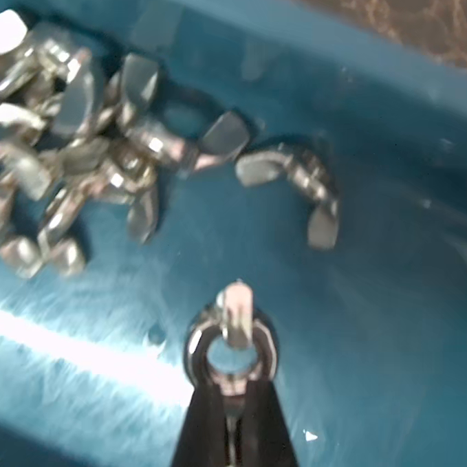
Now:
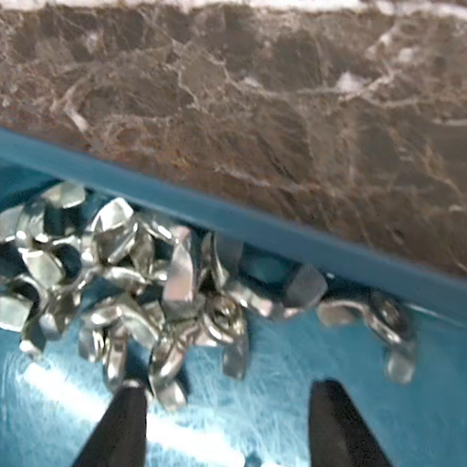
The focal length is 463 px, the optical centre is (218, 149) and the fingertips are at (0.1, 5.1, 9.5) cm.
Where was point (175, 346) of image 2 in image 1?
[70, 196]
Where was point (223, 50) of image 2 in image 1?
out of view
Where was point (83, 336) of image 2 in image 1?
out of view
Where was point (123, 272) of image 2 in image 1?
[14, 116]
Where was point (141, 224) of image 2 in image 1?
[36, 49]
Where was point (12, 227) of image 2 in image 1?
out of view
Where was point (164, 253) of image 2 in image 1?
[62, 84]
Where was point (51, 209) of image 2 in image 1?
out of view
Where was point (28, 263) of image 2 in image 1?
out of view
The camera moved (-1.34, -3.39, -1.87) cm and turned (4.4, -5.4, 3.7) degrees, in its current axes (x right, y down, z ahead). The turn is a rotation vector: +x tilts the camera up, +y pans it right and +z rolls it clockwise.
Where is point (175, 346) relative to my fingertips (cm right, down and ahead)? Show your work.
In image 1: (70, 196)
Lens distortion: small, but non-square pixels can throw off triangulation
Depth by eye ≈ 14.8 cm
Right of the camera ≈ -1.4 cm
Down from the camera ≈ 5.9 cm
From the fingertips = (right, down, depth) - fingertips = (-1.4, 5.9, 14.8) - (0.1, 5.1, 9.5) = (-1.5, 0.8, 5.3) cm
Between the fingers? no
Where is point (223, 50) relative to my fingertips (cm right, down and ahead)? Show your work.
In image 1: out of view, so can't triangulate
Depth by eye ≈ 15.7 cm
Right of the camera ≈ 0.2 cm
Down from the camera ≈ -3.1 cm
From the fingertips = (right, down, depth) - fingertips = (0.2, -3.1, 15.7) - (0.1, 5.1, 9.5) = (0.1, -8.2, 6.2) cm
Between the fingers? no
